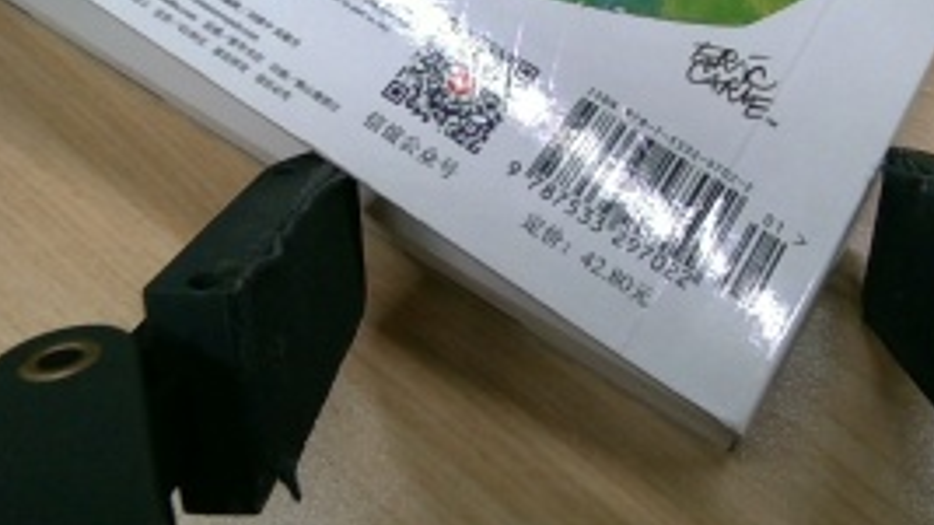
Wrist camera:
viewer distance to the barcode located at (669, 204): 9 centimetres.
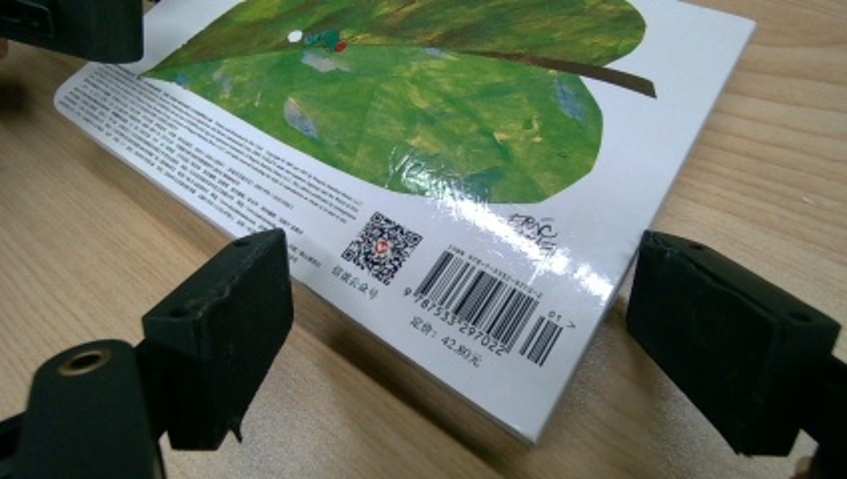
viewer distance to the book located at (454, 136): 11 centimetres.
